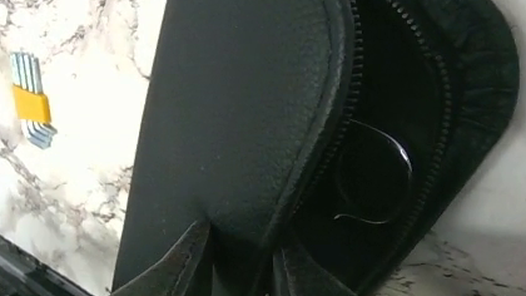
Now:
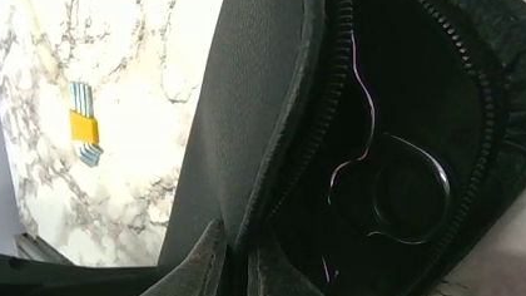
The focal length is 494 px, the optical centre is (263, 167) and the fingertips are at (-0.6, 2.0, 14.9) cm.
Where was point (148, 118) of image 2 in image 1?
[114, 96]
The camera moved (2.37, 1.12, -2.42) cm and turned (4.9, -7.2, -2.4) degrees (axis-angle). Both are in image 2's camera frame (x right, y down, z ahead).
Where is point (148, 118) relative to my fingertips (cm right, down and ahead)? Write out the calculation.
Same point in image 1: (114, 96)
Lens distortion: small
Without the rotation = (114, 96) rotated by (-4.9, 7.2, 2.4) degrees = (183, 135)
Parallax in x = 183 - 148 = 35 px
Pixels from centre = 183 - 263 = -80 px
Depth = (focal length * move right - pixels from centre * move ahead) / parallax = (494 * 2.37 - (-80) * (-2.42)) / 35 = (1170.78 - 193.6) / 35 = 977.18 / 35 = 27.9 cm
Right of the camera = (x - centre x) * depth / focal length = (148 - 263) * 27.9 / 494 = -6.5 cm
Down from the camera = (y - centre y) * depth / focal length = (118 - 167) * 27.9 / 494 = -2.8 cm
Offset = (right, down, depth) - fingertips = (-6.5, -2.8, 27.9) - (-0.6, 2.0, 14.9) = (-5.9, -4.8, 13.0) cm
Between the fingers? no
